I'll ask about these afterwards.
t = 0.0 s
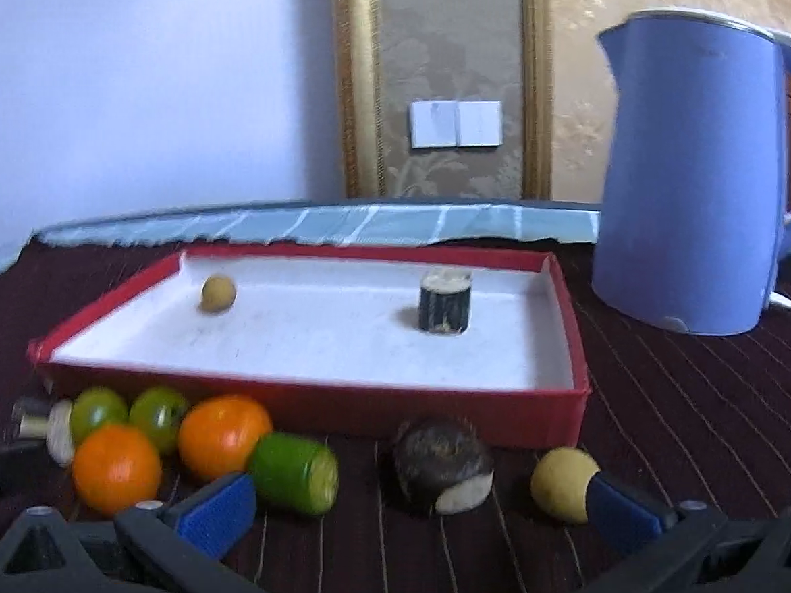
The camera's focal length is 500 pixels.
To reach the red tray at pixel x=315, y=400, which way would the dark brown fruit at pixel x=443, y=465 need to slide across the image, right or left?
left
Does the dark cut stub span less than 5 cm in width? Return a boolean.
true
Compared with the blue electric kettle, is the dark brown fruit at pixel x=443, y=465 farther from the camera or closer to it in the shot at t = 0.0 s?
closer
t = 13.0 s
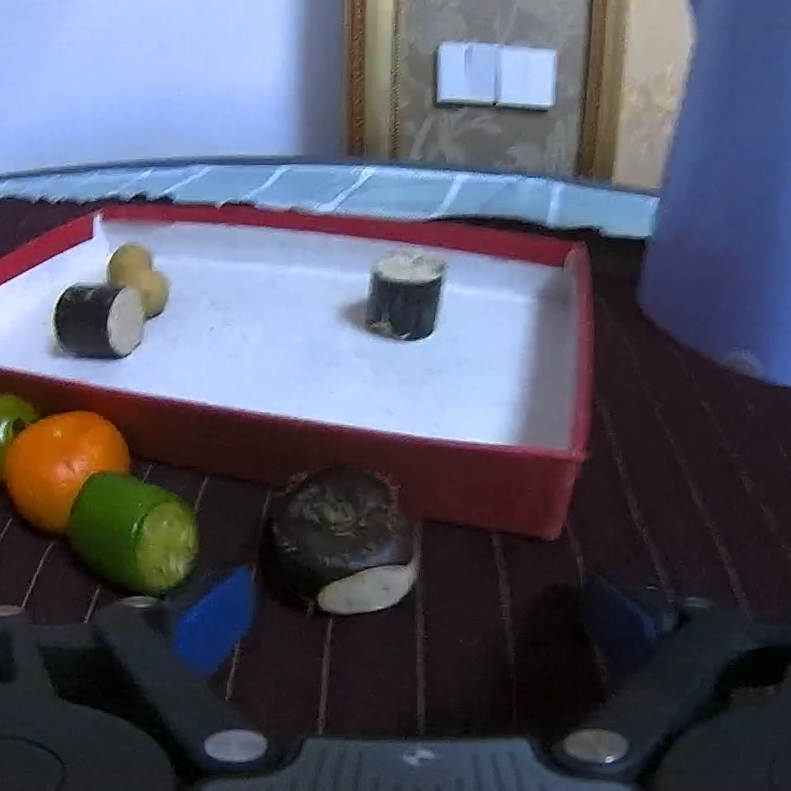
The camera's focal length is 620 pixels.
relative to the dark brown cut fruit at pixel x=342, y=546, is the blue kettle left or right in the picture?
right
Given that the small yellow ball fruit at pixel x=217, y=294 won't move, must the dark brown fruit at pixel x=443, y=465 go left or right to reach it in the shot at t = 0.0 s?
left
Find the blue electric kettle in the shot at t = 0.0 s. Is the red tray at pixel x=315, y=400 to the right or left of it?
left
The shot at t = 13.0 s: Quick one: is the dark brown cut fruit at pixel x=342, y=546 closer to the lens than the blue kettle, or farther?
closer
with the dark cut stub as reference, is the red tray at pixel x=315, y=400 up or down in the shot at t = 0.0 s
down
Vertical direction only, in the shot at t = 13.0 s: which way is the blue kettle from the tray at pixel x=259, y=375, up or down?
up
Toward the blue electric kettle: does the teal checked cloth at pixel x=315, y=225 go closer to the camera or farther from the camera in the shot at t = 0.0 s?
closer
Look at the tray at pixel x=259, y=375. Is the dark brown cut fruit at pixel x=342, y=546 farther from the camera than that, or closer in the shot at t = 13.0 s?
closer
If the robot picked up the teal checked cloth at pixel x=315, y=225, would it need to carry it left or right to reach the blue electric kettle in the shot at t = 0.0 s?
right
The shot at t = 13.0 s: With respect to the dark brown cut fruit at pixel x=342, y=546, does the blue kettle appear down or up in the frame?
up
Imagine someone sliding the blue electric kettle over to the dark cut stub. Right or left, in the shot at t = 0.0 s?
left
